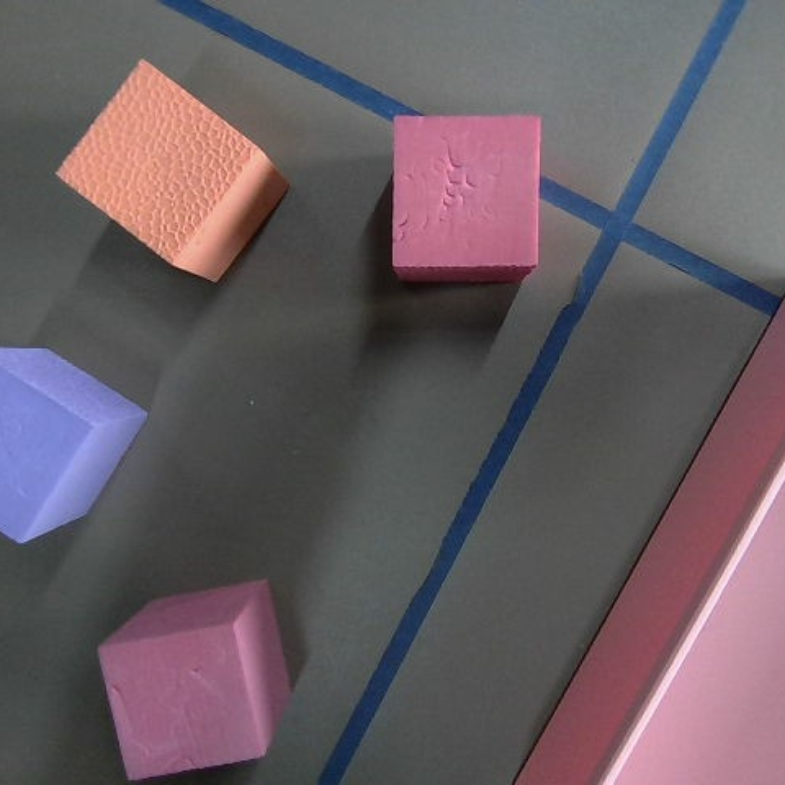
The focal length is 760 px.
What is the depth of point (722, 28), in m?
0.36
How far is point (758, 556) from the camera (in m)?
0.37
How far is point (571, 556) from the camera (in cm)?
37.1
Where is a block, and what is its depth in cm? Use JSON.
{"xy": [162, 164], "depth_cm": 30.7}
